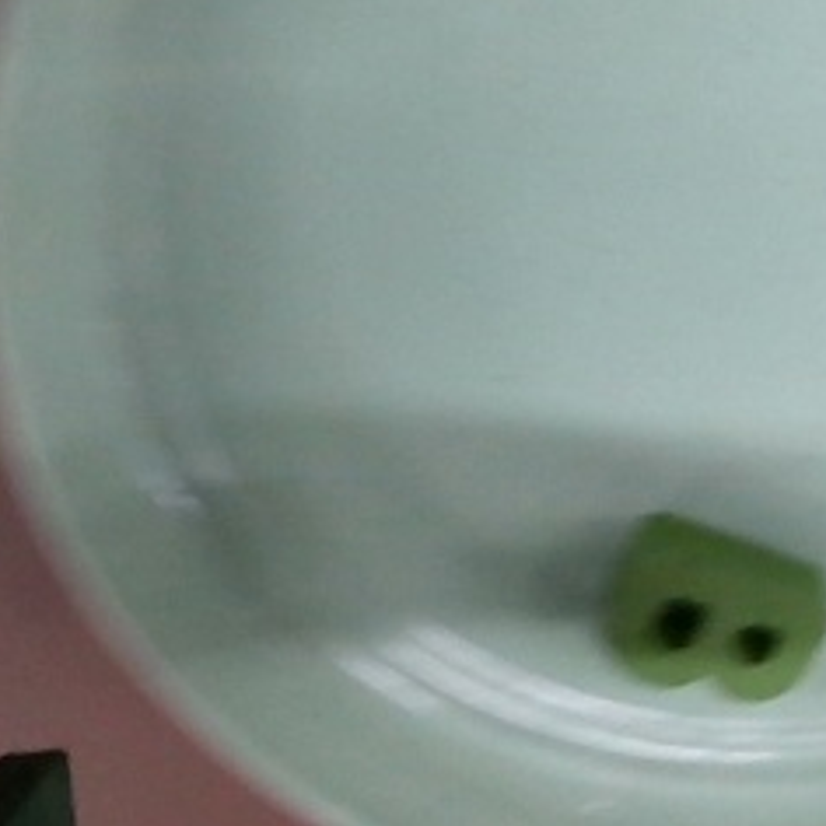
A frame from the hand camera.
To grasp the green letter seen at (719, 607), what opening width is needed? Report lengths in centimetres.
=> 3.2
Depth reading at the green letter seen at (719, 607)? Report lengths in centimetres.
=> 19.7
